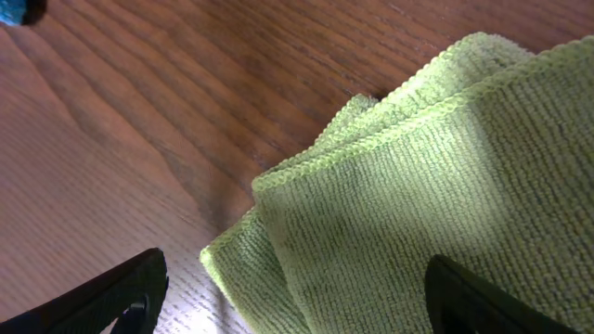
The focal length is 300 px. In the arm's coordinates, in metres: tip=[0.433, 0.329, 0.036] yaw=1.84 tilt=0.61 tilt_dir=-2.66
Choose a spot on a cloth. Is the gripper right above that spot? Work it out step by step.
Cloth: pixel (444, 171)
Going straight down, the gripper lands at: (298, 269)
Offset right in the picture ≈ 0.050 m
Offset up in the picture ≈ 0.034 m
Picture right, in the arm's axes = (cos(yaw), sin(yaw)) = (cos(1.84), sin(1.84)) = (-0.266, 0.964)
Picture up, in the arm's axes = (-sin(yaw), cos(yaw)) = (-0.964, -0.266)
Move = offset right × picture right + offset up × picture up = 0.050 × (-0.266, 0.964) + 0.034 × (-0.964, -0.266) = (-0.046, 0.039) m
Target = tip + move = (0.433, 0.329) + (-0.046, 0.039) = (0.387, 0.368) m
Distance to move = √((-0.046)² + 0.039²) = 0.060 m
Lined up (within 0.02 m)? 0.060 ≥ 0.02, so no
